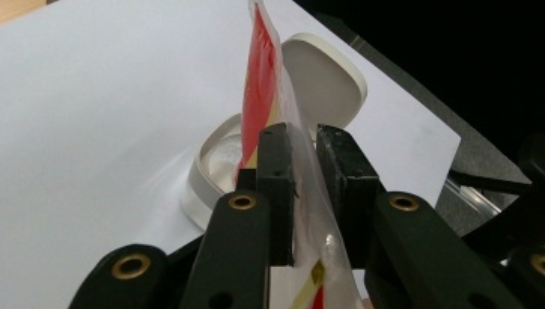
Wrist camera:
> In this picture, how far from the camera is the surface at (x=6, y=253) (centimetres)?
25 centimetres
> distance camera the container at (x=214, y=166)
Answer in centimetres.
24 centimetres
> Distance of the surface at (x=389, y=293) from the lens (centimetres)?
7 centimetres
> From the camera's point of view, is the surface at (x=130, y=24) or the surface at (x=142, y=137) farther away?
the surface at (x=130, y=24)
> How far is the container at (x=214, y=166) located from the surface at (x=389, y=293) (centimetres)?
18 centimetres
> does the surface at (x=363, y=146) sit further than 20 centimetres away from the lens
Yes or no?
yes
